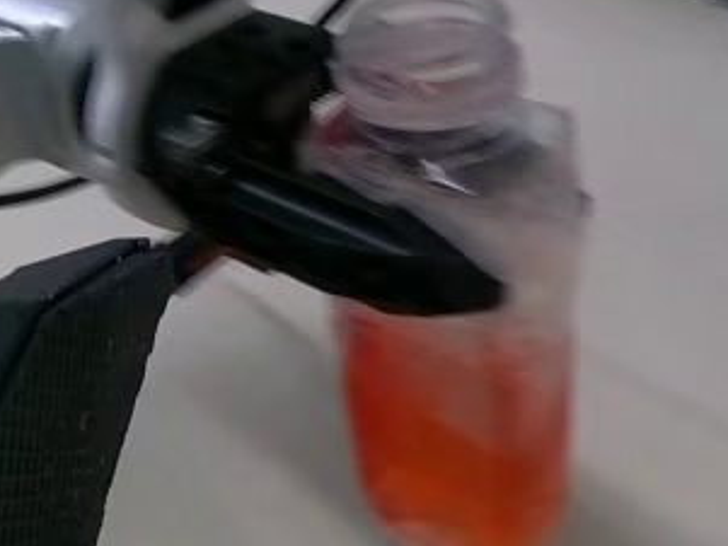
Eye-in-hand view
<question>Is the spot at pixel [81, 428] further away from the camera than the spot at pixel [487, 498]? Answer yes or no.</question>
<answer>no</answer>
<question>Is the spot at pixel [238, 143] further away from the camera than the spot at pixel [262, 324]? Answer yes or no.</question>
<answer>no</answer>
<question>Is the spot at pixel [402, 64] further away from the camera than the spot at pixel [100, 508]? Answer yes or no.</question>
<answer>yes</answer>
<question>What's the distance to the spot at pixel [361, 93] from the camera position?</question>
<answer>19.2 centimeters</answer>
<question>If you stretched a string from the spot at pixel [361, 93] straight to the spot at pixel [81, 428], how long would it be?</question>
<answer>12.2 centimeters</answer>
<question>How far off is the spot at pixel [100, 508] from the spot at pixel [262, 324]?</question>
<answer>34.4 centimeters</answer>
